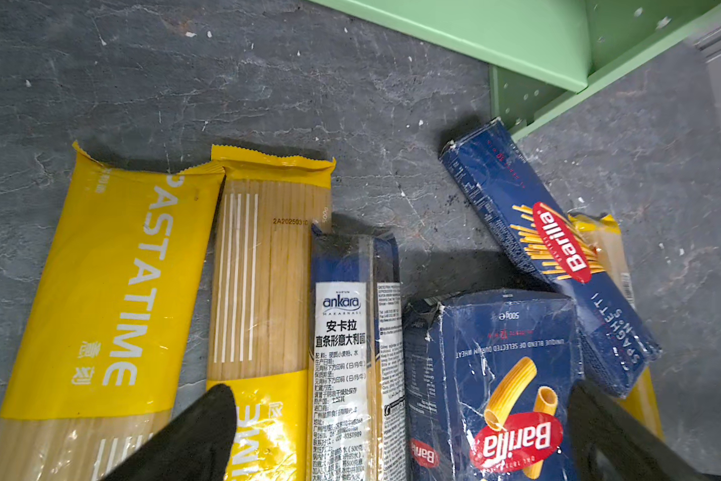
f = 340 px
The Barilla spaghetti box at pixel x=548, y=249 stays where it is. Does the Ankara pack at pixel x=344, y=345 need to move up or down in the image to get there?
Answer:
Up.
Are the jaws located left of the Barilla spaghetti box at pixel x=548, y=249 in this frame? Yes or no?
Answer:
Yes.
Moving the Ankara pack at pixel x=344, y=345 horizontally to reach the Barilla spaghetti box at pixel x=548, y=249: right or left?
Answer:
Right.
